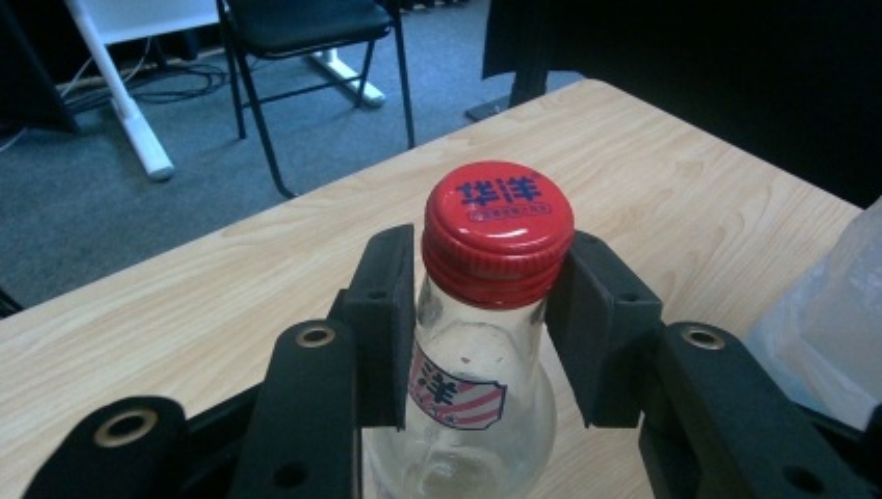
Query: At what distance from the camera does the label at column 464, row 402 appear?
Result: 97 mm
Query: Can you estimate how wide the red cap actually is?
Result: 27 mm
